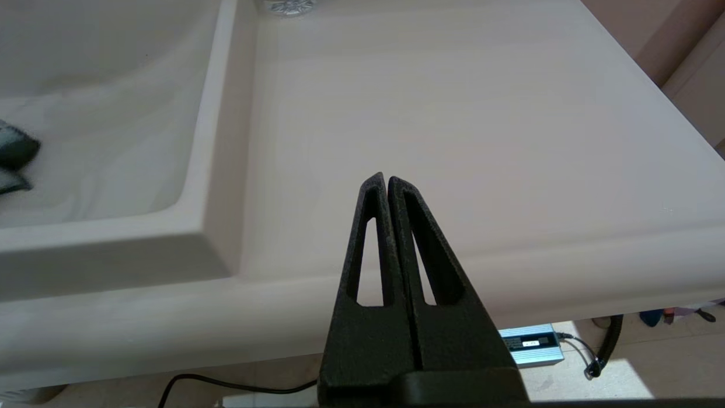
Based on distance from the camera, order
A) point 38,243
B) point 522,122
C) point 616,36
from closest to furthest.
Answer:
point 38,243, point 522,122, point 616,36

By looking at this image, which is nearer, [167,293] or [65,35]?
[167,293]

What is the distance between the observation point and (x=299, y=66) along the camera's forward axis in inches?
14.96

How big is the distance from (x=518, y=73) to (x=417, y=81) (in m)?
0.100

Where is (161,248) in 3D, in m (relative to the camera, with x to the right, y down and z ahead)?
(-0.115, 0.025, 0.214)

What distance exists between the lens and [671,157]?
0.299 meters

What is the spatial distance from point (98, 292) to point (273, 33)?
0.311 m

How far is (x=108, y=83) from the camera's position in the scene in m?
0.434

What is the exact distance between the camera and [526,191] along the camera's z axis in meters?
0.283

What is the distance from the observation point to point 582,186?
28.5cm

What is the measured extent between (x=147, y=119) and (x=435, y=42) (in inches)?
12.41

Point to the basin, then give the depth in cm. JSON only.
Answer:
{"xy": [104, 110], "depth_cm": 41.4}

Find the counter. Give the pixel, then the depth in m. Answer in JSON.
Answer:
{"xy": [455, 110], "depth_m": 0.337}

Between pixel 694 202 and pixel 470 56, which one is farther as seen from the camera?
pixel 470 56

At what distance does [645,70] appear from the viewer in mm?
705

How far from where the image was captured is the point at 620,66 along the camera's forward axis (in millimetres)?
368

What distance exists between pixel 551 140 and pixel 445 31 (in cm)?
18.1

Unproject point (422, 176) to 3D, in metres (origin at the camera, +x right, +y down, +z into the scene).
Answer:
(0.047, -0.021, 0.294)

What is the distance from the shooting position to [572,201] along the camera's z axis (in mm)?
277
